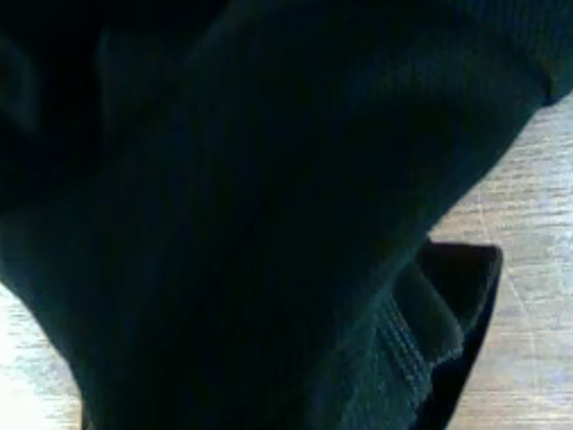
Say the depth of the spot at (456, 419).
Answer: 10.2 in, roughly.
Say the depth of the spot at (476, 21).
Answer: 6.1 in, roughly.
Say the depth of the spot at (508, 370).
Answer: 9.7 in, roughly.
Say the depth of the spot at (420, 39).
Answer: 5.8 in, roughly.
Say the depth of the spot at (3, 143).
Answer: 7.8 in, roughly.
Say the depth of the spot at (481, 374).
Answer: 9.8 in, roughly.
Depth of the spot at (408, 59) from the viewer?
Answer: The depth is 5.7 in.
